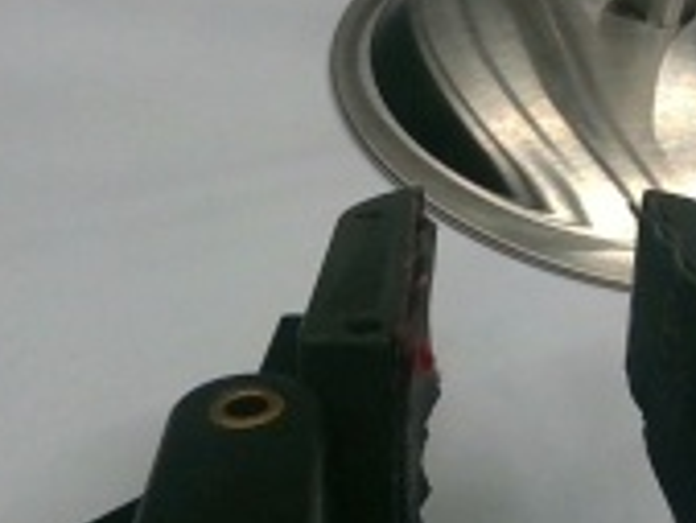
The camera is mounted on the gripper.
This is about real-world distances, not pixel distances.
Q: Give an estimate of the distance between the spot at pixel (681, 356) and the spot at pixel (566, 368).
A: 7 centimeters
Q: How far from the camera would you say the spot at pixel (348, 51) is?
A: 21 centimeters
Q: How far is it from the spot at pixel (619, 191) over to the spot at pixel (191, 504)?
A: 14 centimeters
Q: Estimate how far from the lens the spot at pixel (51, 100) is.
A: 20 centimeters
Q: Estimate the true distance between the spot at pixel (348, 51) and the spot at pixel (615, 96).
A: 6 centimeters
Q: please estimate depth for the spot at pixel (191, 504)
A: 6 centimeters
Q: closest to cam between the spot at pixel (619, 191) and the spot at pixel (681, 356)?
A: the spot at pixel (681, 356)
